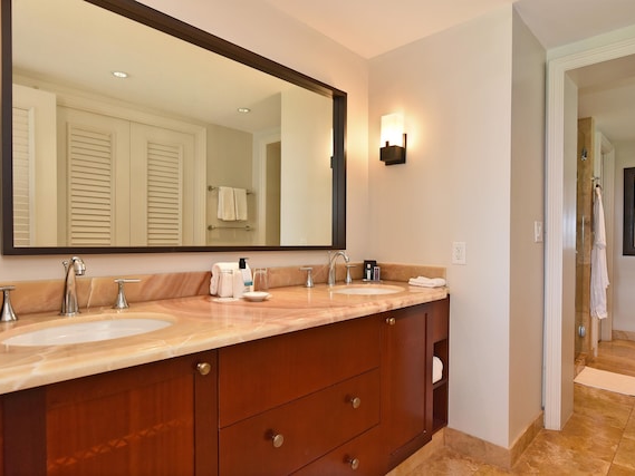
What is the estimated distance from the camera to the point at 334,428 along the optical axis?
1391 millimetres

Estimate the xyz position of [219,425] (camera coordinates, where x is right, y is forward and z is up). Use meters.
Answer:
(-0.26, 1.05, -0.50)

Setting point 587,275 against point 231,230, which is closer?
point 231,230

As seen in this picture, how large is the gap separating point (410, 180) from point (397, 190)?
0.31 ft

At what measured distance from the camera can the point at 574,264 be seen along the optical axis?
2.43 metres

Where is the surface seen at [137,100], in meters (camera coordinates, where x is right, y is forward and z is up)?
(-0.68, 1.50, 0.52)

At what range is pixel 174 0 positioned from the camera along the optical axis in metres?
1.54

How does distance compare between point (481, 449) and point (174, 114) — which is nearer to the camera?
point (174, 114)

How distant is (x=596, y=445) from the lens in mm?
2097

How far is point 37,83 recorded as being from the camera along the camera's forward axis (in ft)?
4.15

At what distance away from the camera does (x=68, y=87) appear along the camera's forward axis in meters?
1.33

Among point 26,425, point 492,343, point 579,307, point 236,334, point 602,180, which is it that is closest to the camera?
point 26,425

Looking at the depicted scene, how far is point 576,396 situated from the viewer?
2.76m

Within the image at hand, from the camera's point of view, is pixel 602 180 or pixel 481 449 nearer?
pixel 481 449

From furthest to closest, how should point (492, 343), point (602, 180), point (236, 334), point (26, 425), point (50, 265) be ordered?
point (602, 180), point (492, 343), point (50, 265), point (236, 334), point (26, 425)

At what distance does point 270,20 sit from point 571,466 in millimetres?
2612

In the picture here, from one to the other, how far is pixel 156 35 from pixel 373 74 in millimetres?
1349

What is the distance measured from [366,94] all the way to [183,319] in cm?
184

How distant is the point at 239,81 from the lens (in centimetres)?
181

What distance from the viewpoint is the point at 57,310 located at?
127 cm

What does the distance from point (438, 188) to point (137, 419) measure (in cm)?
175

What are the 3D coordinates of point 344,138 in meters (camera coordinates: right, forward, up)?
(0.16, 2.28, 0.58)

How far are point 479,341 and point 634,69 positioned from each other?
1.75 meters
